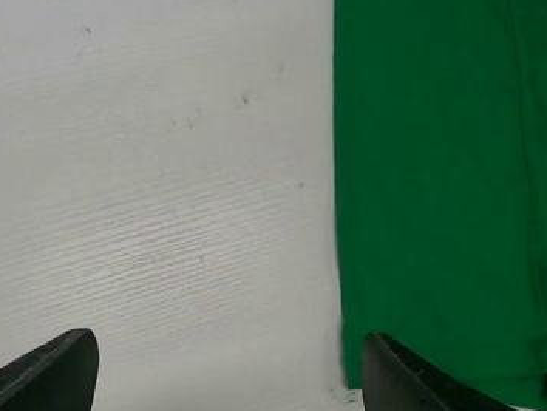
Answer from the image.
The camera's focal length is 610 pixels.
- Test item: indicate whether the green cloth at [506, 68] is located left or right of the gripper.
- right
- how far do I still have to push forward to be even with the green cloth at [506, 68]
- 264 mm
